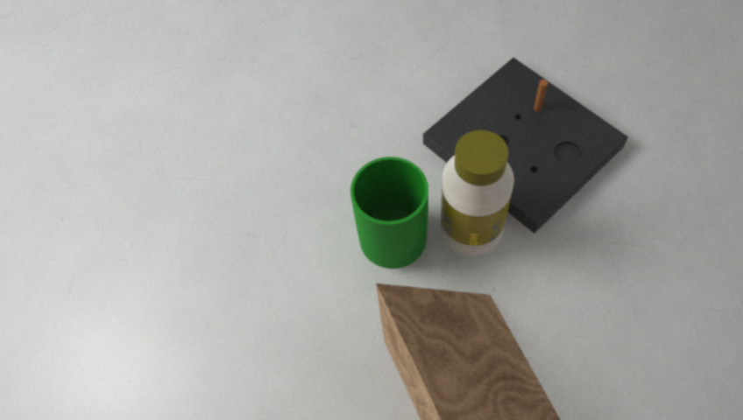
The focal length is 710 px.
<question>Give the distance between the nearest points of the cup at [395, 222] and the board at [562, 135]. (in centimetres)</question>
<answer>4.6 cm.</answer>
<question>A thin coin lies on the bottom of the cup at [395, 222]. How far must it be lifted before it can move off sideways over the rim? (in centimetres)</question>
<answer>6.3 cm.</answer>
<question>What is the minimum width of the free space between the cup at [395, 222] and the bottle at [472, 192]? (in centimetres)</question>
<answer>0.9 cm.</answer>
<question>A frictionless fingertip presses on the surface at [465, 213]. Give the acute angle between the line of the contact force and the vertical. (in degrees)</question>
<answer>89°.</answer>
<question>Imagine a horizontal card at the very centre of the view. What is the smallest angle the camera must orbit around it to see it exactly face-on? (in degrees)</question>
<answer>29°.</answer>
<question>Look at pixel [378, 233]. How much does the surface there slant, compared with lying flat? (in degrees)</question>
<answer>90°.</answer>
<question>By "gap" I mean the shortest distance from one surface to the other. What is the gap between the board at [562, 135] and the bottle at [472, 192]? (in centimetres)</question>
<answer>0.5 cm.</answer>
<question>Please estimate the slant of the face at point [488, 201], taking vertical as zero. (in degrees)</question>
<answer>24°.</answer>
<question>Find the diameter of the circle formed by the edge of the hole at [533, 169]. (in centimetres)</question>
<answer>0.5 cm.</answer>
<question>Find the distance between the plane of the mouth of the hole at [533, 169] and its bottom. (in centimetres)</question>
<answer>0.7 cm.</answer>
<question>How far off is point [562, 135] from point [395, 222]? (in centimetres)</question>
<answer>15.8 cm.</answer>
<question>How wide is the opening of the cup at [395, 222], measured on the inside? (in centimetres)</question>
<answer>4.3 cm.</answer>
